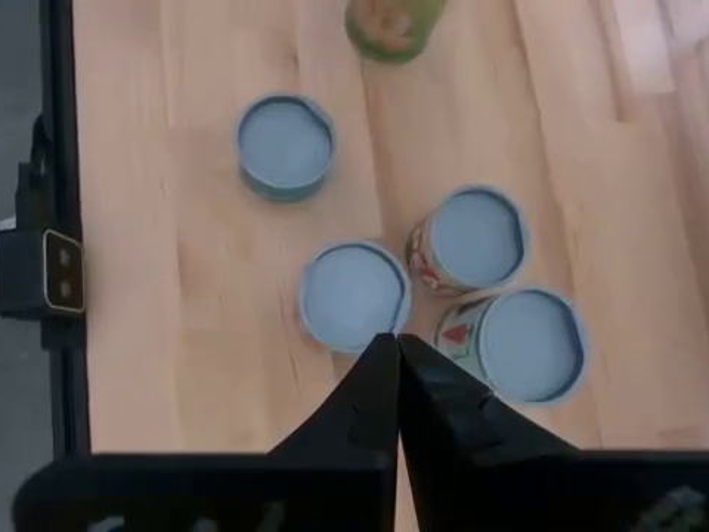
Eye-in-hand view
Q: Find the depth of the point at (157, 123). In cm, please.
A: The point at (157, 123) sits about 32.3 centimetres away.
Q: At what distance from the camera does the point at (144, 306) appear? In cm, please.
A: It's 30.0 centimetres away.
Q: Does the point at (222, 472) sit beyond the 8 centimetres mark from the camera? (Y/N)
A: N.
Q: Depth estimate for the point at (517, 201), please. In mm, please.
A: It's roughly 360 millimetres from the lens.
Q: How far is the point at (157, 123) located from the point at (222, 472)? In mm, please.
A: 333 millimetres or so.
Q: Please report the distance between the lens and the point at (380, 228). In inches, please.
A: I'd estimate 13.3 inches.
